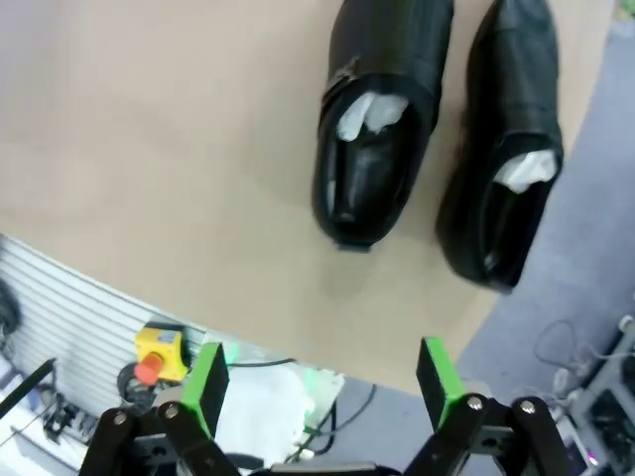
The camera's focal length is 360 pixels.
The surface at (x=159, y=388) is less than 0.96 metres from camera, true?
yes
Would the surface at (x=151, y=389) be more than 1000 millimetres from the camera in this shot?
no
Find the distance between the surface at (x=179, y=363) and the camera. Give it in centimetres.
Approximately 51.7 centimetres.
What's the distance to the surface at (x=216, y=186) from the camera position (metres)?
The depth is 0.329 metres.
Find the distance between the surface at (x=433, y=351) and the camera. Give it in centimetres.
Roughly 11.7 centimetres.
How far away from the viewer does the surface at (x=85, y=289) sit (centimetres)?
54.8 centimetres.
